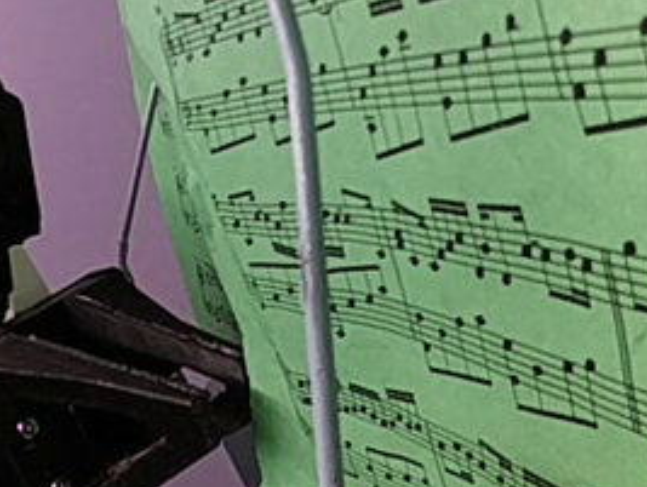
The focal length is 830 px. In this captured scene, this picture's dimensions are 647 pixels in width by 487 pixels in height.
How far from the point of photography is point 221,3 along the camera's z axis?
16.1cm

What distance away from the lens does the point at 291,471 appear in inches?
8.51

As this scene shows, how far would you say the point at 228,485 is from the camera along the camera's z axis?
972 mm

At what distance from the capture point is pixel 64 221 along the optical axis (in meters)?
0.831

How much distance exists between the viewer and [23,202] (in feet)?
0.818

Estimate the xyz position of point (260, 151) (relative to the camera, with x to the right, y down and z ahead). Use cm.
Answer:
(-1.3, -1.9, 17.1)

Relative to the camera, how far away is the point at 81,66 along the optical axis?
2.662 feet

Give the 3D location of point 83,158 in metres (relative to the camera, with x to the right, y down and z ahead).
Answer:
(-0.249, -0.084, 0.830)

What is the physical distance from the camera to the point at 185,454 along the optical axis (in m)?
0.213

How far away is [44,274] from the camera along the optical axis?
0.831 meters

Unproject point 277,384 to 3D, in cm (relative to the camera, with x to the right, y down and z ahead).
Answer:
(-1.2, 3.6, 21.0)

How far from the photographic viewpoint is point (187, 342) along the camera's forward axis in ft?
0.779
